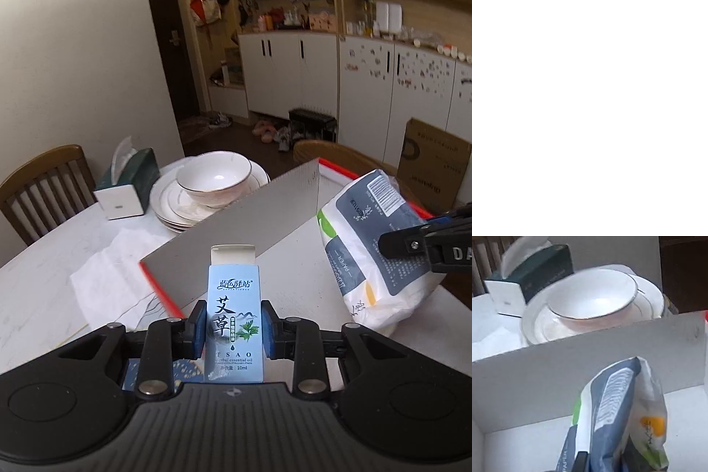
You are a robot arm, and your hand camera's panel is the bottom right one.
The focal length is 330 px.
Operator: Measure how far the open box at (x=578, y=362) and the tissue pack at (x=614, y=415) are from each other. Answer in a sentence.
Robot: The open box at (x=578, y=362) and the tissue pack at (x=614, y=415) are 20.6 cm apart.
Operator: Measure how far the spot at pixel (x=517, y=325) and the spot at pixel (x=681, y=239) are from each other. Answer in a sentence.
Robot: The spot at pixel (x=517, y=325) and the spot at pixel (x=681, y=239) are 225.7 cm apart.
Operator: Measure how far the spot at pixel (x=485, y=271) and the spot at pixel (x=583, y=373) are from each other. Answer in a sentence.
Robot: The spot at pixel (x=485, y=271) and the spot at pixel (x=583, y=373) are 106.0 cm apart.
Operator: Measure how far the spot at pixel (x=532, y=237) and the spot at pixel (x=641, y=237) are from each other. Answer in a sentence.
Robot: The spot at pixel (x=532, y=237) and the spot at pixel (x=641, y=237) are 85.9 cm apart.
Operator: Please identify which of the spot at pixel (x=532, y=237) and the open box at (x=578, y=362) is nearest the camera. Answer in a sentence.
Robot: Between the open box at (x=578, y=362) and the spot at pixel (x=532, y=237), the nearer to the camera turns out to be the open box at (x=578, y=362).
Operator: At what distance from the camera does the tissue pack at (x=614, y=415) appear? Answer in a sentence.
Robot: The tissue pack at (x=614, y=415) lies at roughly 13.3 cm from the camera.
